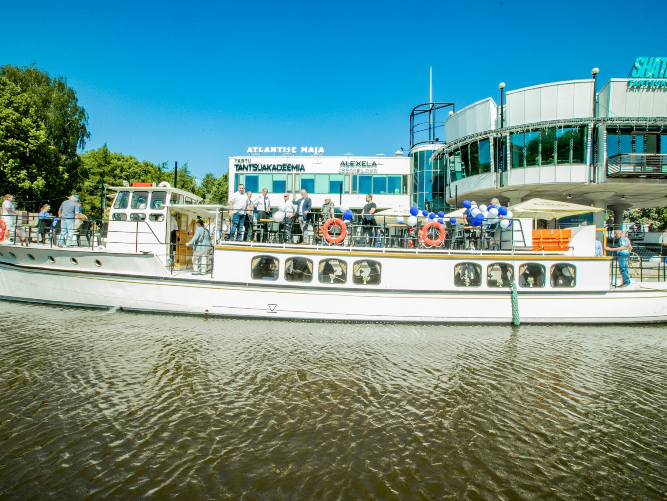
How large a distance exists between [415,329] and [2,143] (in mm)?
36073

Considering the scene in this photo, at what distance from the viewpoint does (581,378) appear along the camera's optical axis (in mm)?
7648

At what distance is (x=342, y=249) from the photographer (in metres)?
11.7

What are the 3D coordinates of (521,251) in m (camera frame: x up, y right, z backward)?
(-0.03, 5.74, -12.33)

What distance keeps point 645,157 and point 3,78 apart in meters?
48.4

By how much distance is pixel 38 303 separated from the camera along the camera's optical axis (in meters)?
12.3

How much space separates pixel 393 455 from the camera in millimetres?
4731

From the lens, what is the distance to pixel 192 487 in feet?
13.0

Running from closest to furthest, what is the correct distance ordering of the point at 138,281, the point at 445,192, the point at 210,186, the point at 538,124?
the point at 138,281, the point at 538,124, the point at 445,192, the point at 210,186

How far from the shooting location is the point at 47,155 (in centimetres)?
3371

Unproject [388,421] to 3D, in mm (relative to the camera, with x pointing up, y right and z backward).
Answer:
(-2362, 759, -5553)

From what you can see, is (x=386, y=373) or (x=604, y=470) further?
(x=386, y=373)

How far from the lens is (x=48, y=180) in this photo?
3334cm

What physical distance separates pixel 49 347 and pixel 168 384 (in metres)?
3.56

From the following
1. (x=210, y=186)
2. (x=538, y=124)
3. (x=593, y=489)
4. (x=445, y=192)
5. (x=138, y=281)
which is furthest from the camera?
(x=210, y=186)

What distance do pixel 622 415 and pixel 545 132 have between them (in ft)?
80.1

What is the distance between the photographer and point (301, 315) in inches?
450

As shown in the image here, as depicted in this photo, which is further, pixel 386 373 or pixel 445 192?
pixel 445 192

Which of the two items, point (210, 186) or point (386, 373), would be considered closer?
point (386, 373)

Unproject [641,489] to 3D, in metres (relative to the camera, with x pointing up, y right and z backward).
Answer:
(-2.55, 3.29, -4.33)

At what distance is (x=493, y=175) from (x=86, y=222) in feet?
82.2

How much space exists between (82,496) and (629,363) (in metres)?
10.0

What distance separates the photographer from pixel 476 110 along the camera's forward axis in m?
28.8
